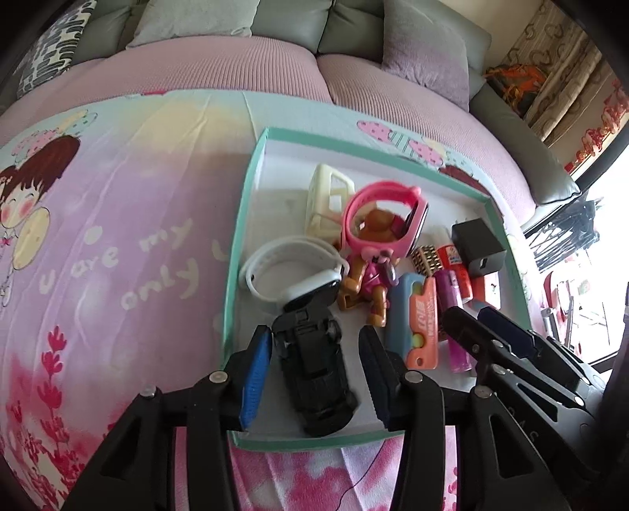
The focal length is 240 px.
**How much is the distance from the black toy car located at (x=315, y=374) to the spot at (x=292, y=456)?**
Approximately 6.0 centimetres.

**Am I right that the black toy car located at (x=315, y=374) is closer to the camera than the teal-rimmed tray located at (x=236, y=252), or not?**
yes

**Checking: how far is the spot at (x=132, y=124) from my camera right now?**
The camera is 18.1 centimetres from the spot at (x=132, y=124).

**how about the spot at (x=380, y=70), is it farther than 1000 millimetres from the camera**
no

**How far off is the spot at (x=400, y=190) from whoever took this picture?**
About 15.0 centimetres from the camera.

